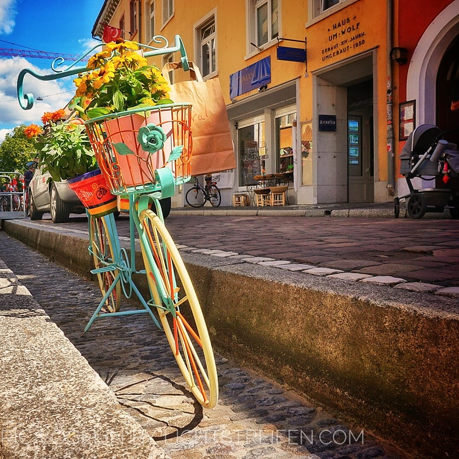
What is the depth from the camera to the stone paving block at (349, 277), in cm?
230.9
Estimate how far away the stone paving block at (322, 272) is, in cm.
249.1
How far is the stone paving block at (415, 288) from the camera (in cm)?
195.5
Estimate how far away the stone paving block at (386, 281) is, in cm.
217.8
